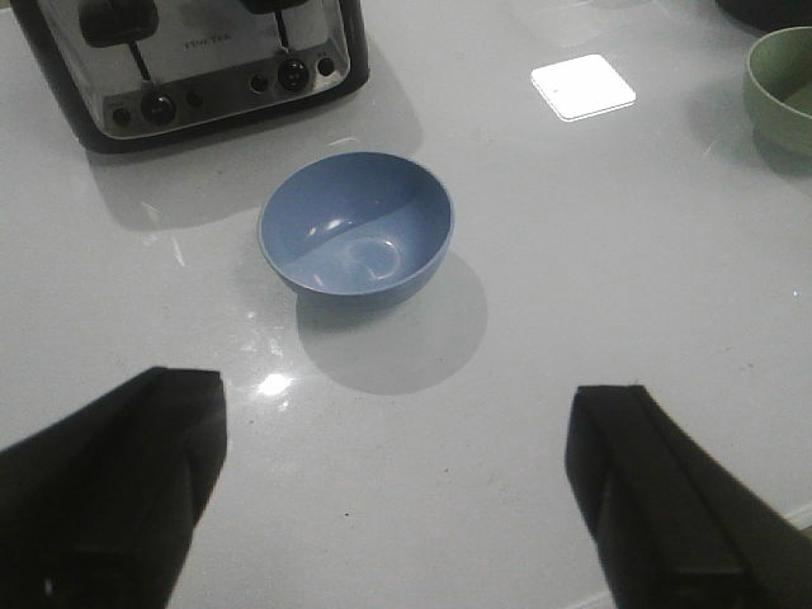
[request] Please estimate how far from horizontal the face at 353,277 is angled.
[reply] Approx. 7 degrees.
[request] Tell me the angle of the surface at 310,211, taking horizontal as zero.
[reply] Approx. 65 degrees.
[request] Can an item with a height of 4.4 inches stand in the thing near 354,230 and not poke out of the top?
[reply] No.
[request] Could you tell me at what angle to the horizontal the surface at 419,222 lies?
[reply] Approx. 58 degrees.
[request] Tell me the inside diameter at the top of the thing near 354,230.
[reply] Approx. 5.1 inches.
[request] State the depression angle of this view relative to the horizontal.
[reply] Approx. 54 degrees.
